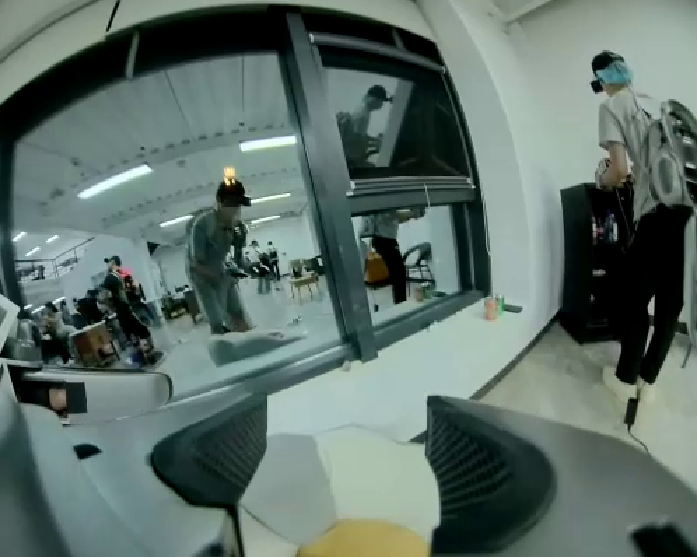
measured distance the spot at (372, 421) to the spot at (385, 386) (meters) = 0.15
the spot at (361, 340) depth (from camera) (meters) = 0.81
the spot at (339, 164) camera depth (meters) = 0.70
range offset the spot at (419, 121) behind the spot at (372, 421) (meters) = 0.30
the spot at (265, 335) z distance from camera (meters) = 1.16
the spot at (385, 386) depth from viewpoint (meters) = 0.70
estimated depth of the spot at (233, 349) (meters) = 1.08
